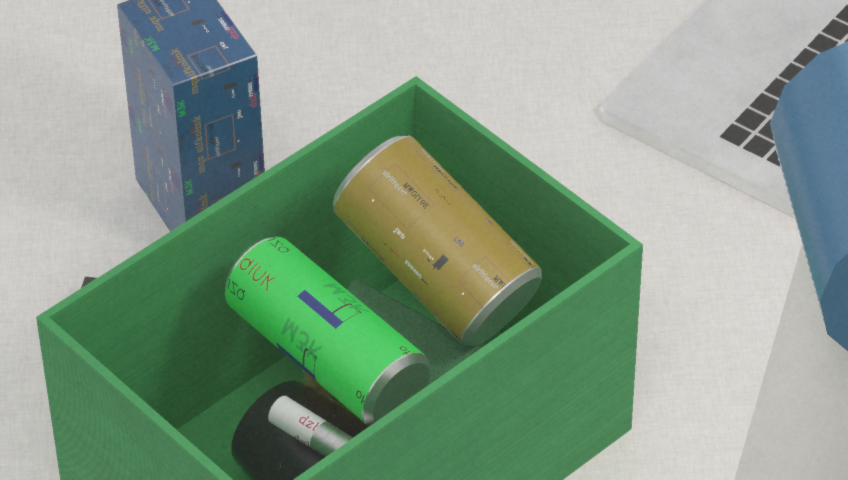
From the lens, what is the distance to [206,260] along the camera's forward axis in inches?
73.23

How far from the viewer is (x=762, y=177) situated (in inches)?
81.78

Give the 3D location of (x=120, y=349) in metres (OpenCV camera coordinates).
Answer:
(-0.183, 0.066, 1.848)

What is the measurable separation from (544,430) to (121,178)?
40.2cm

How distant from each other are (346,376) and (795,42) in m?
0.542

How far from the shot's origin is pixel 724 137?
2.103 m

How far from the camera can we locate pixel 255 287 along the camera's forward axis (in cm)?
182.4

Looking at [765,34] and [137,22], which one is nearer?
[137,22]

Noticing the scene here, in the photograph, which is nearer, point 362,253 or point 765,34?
point 362,253

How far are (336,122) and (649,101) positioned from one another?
0.219m

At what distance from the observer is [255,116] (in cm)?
198.2

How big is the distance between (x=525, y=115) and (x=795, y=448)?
743 mm

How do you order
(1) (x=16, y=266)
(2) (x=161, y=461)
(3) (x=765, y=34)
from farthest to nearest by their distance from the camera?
(3) (x=765, y=34)
(1) (x=16, y=266)
(2) (x=161, y=461)

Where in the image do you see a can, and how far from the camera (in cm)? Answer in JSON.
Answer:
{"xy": [325, 329], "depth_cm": 179.5}

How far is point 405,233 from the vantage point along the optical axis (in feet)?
5.958

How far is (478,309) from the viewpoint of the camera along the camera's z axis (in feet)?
5.908

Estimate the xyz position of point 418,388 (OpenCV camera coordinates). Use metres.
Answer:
(-0.003, 0.087, 1.802)

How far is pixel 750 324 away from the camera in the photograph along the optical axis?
2000 millimetres
